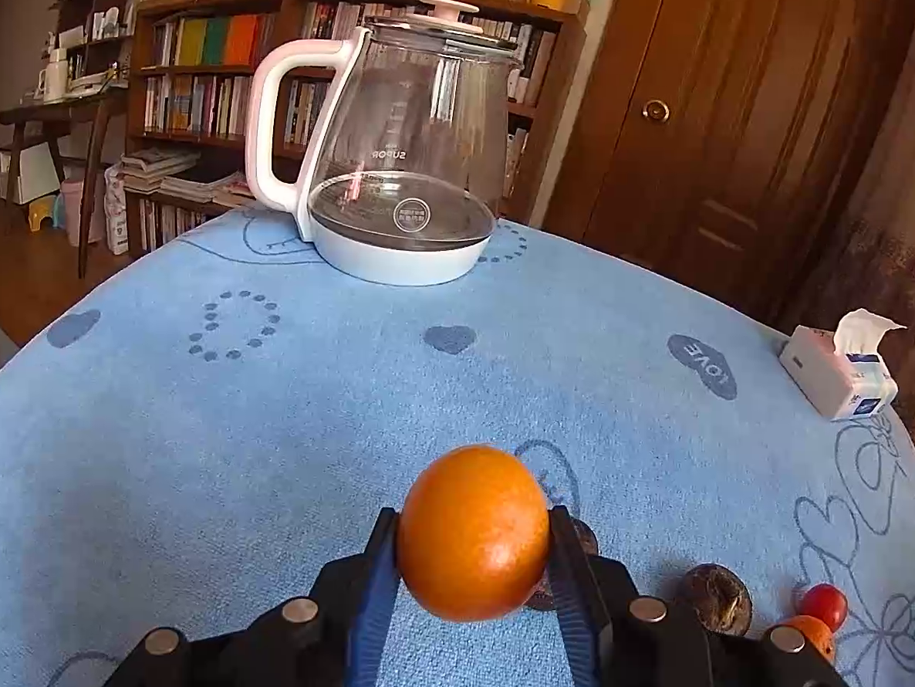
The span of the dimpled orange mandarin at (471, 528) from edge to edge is 3.5 cm.
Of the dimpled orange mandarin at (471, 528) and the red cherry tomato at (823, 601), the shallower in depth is the dimpled orange mandarin.
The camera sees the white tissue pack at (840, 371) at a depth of 33.6 cm.
